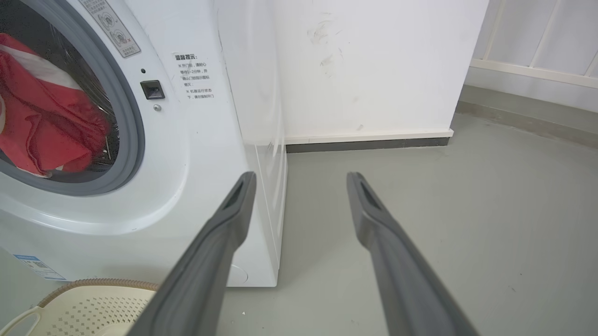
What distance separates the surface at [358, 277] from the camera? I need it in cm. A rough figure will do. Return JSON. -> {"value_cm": 56}
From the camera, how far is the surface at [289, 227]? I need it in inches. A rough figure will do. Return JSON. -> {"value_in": 28}
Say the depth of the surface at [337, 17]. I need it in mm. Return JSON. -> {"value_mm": 718}
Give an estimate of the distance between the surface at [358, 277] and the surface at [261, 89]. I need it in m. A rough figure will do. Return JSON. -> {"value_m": 0.48}
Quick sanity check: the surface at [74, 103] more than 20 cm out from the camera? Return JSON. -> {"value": true}
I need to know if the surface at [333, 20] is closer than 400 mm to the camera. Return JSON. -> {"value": false}
